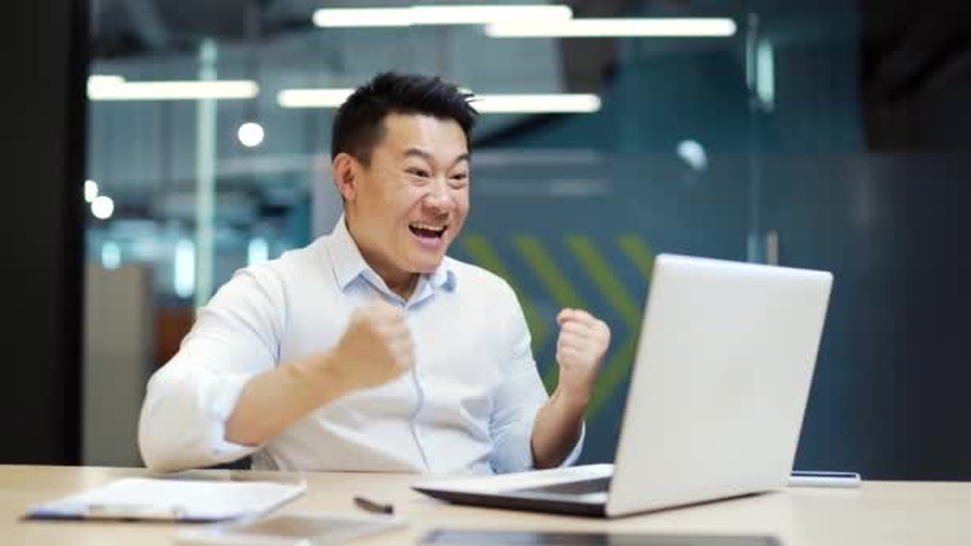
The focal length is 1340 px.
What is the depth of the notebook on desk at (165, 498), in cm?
176.6
